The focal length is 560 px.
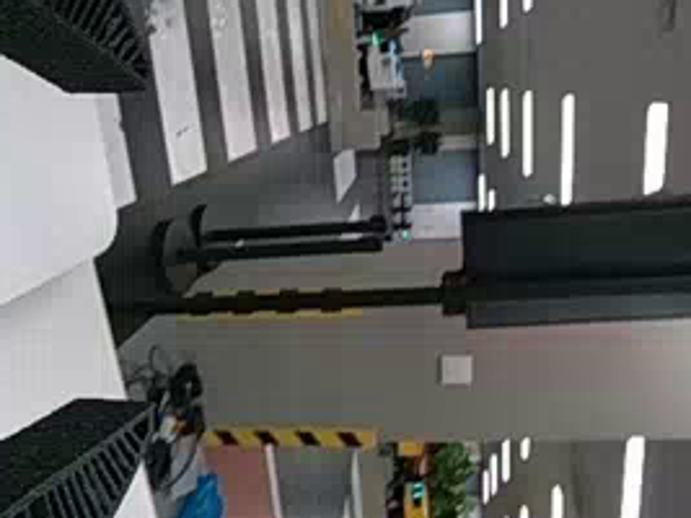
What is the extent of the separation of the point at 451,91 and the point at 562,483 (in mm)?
10015

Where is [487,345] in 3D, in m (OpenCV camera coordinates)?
(0.585, 0.354, 2.301)

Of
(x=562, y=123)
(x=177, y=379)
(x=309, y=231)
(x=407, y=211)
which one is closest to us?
(x=177, y=379)

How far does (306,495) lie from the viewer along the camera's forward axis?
458.2 cm

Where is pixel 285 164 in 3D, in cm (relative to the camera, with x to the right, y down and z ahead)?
(-45.5, -73.1, 433.3)

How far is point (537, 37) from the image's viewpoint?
24.352 ft

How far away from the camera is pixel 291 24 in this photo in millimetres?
4681

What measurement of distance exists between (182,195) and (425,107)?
41.039 ft

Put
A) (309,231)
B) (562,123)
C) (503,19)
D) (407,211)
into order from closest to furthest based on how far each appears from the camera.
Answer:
(309,231) < (562,123) < (503,19) < (407,211)

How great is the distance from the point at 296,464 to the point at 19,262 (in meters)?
4.143

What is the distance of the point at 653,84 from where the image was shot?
379.0 cm

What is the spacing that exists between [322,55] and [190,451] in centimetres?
474.5

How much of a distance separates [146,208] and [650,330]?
6.727 feet

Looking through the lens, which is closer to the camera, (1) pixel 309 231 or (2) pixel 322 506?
(1) pixel 309 231

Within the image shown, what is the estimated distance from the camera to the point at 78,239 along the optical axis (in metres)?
0.531

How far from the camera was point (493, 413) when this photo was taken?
2.354 meters

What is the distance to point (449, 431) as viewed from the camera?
7.864 ft

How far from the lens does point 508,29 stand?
9.498 meters

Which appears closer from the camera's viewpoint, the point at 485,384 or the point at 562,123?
the point at 485,384

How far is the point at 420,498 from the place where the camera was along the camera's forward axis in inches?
417.64

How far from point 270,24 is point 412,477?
29.550ft

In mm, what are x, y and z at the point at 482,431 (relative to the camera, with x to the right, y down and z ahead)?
(581, 726, 2376)

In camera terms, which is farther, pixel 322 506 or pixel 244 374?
pixel 322 506
